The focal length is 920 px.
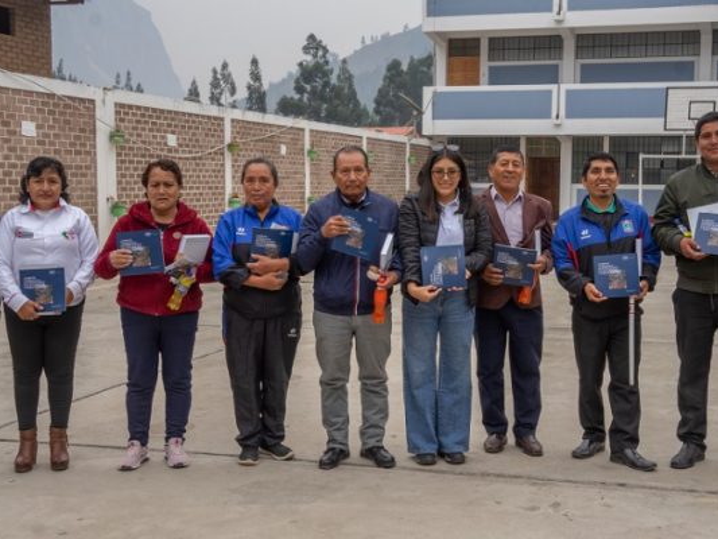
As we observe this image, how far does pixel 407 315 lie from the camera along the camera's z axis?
4618mm

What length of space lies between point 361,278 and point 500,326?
810mm

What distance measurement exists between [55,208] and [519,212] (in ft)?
7.71

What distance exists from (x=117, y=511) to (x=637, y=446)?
259 cm

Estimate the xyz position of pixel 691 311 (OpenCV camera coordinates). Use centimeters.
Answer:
(165, 21, 448)

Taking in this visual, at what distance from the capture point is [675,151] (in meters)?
23.9

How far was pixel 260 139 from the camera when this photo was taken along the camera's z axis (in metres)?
18.5

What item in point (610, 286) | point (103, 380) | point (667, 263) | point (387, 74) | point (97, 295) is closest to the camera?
point (610, 286)

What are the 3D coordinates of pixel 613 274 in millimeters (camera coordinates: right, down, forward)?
(1239, 23, 4404)

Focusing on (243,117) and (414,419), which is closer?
(414,419)

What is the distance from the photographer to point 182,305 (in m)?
4.55

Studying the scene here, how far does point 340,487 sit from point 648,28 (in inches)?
902

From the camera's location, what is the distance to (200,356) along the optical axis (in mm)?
7659

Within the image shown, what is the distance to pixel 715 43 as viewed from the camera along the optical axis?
2426 cm

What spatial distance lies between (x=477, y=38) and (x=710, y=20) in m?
6.40

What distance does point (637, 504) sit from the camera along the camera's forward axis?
3.92m

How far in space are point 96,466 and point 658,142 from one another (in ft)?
72.3

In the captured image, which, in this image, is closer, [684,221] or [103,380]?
[684,221]

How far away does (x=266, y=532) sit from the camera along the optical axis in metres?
3.69

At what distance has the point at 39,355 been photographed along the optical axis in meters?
4.59

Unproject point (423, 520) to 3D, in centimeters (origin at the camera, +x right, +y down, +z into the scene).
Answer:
(27, 104, 378)

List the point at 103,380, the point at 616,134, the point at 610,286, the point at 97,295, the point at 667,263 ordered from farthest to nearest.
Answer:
the point at 616,134, the point at 667,263, the point at 97,295, the point at 103,380, the point at 610,286

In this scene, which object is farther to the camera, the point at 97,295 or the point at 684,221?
the point at 97,295
